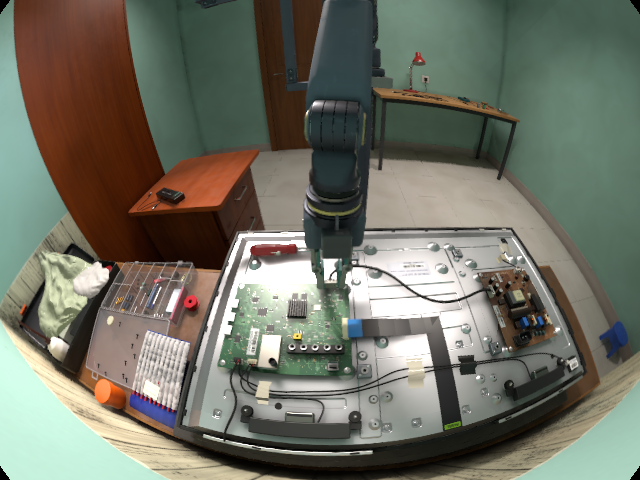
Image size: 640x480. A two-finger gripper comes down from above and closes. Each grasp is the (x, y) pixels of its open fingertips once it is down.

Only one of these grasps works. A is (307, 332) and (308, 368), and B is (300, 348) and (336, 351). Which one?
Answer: A

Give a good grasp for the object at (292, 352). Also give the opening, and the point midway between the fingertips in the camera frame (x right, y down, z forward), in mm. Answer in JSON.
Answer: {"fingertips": [[317, 334], [318, 366]], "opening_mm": 49, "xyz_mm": [-2, 149, 296]}

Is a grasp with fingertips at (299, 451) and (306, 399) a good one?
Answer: Yes

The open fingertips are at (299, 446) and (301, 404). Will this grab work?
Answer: Yes

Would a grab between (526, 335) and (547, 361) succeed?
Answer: No

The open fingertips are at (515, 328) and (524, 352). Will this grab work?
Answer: Yes

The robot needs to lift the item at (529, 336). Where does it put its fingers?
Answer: [[517, 329], [524, 350]]

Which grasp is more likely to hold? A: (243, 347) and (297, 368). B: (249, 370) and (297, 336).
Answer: A

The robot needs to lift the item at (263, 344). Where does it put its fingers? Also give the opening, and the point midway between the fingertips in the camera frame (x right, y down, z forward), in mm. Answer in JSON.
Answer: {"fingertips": [[247, 351], [287, 370]], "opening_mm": 63, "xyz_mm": [-72, 163, 284]}

